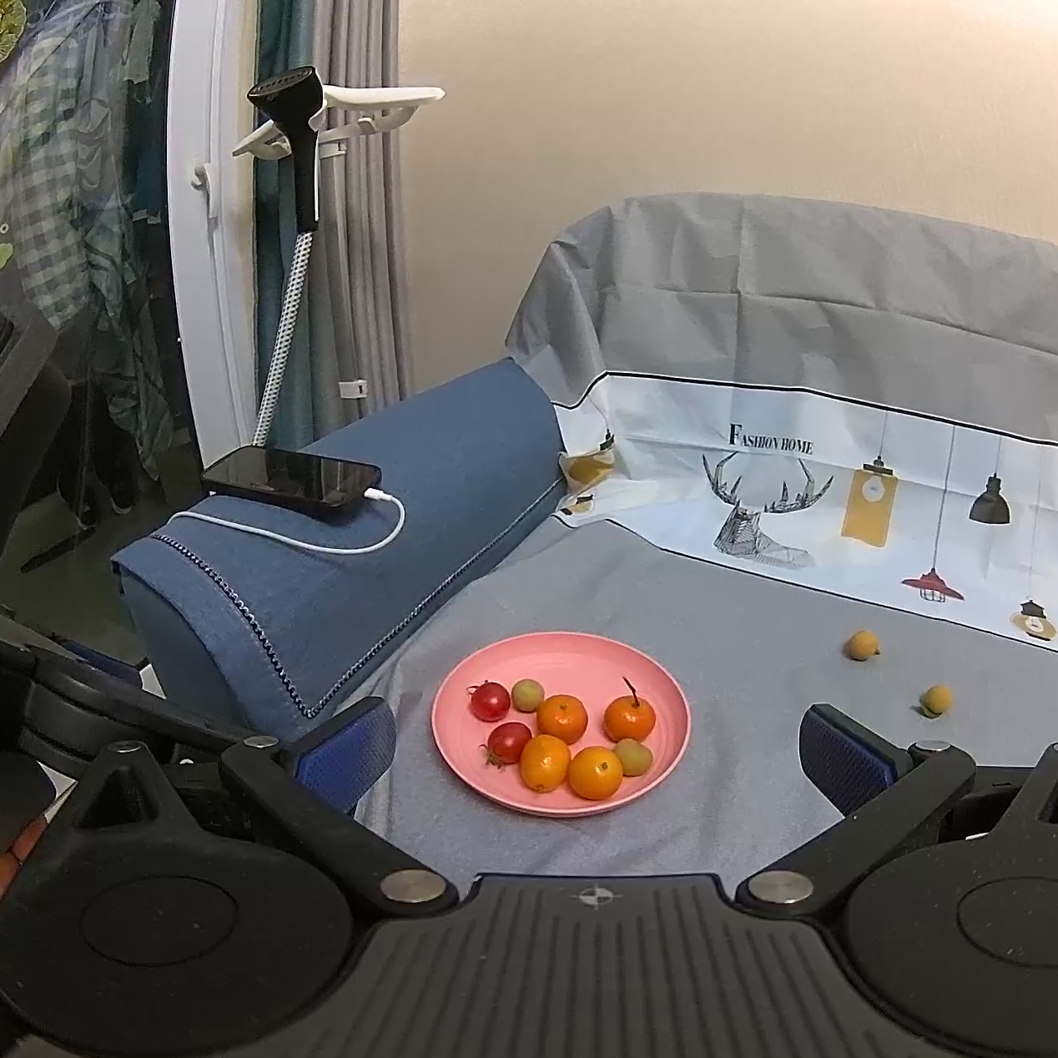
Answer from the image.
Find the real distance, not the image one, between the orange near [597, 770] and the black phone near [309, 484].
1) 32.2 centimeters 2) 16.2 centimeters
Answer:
1
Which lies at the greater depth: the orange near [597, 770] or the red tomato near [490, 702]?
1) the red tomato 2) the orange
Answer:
1
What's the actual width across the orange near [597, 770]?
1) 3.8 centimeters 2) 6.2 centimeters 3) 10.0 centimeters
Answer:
1
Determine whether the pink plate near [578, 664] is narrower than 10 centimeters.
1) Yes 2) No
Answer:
2
